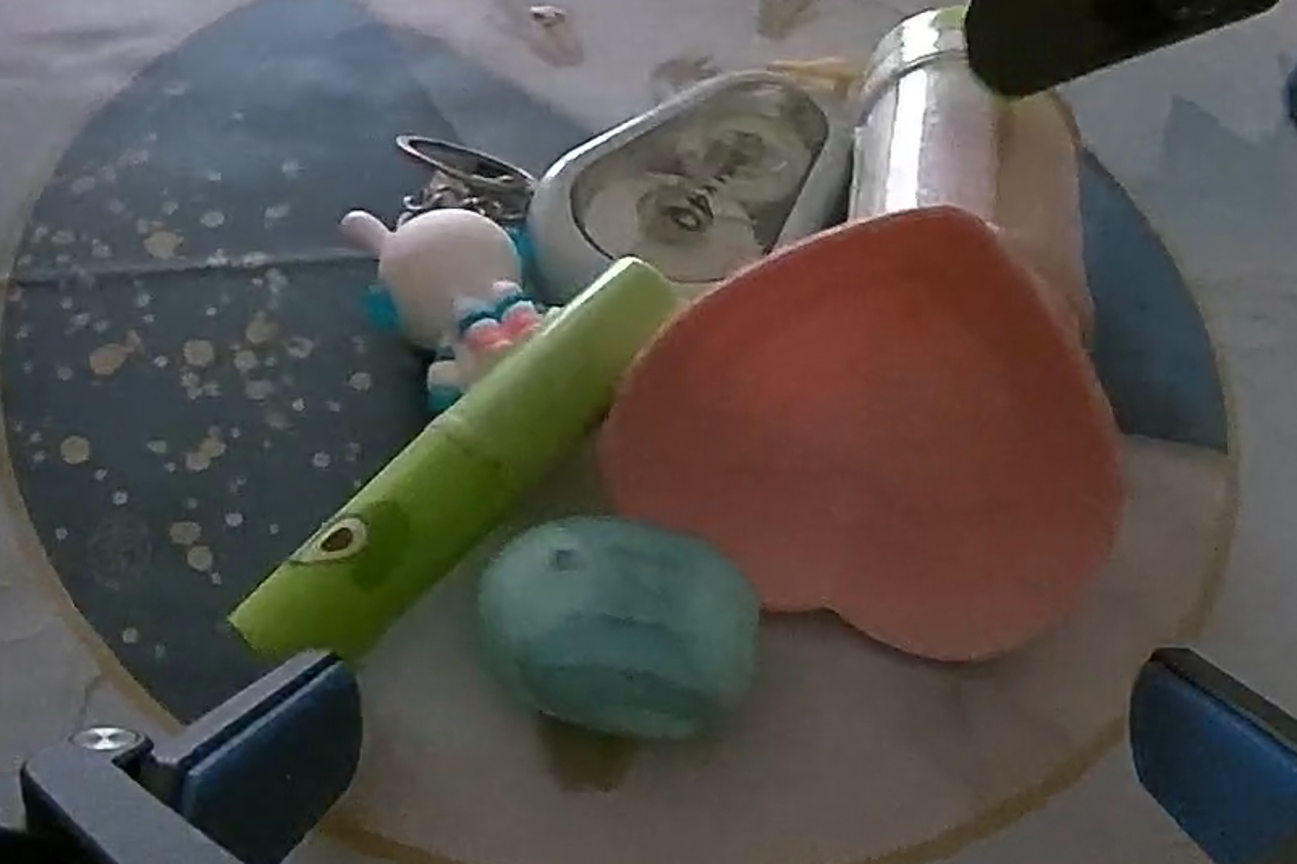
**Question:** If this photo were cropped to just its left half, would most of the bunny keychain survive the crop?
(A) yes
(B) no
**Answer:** (A) yes

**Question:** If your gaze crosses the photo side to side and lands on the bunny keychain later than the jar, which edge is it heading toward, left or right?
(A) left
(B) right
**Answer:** (A) left

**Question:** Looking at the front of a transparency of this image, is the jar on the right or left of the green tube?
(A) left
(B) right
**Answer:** (B) right

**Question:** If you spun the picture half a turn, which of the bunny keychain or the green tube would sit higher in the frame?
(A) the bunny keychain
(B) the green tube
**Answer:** (B) the green tube

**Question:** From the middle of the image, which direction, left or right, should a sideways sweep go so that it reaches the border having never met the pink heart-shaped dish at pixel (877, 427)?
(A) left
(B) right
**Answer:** (A) left

